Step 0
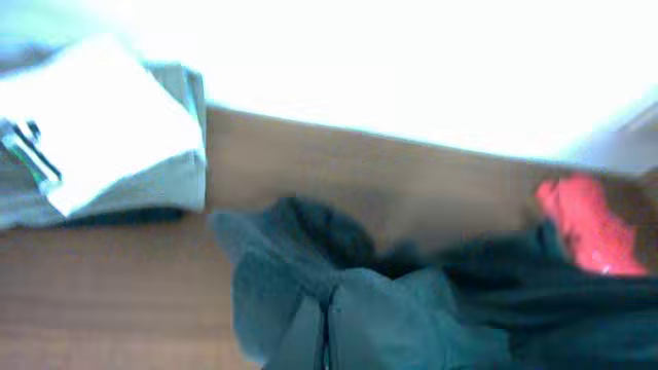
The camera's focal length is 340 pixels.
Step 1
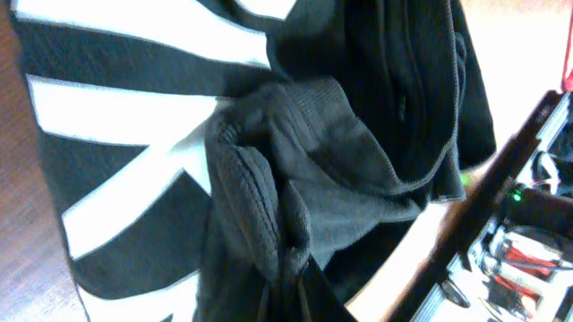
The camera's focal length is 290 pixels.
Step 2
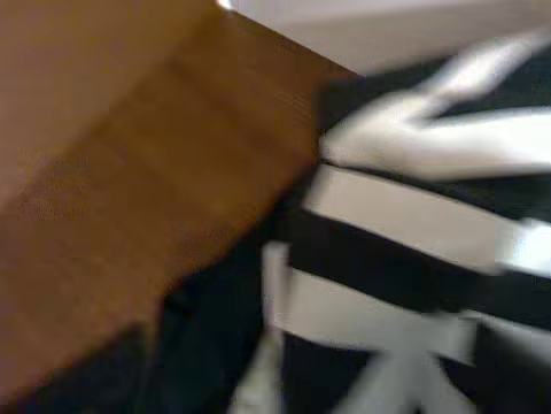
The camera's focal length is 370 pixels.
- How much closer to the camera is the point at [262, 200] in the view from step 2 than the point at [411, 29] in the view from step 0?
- 283 mm
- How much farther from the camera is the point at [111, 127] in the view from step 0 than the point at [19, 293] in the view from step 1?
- 330 mm
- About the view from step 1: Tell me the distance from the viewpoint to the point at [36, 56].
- 107 mm
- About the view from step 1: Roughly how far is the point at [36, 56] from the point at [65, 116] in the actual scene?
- 23 mm
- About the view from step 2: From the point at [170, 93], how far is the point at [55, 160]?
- 101 mm
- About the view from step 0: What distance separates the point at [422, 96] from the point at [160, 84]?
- 469 mm
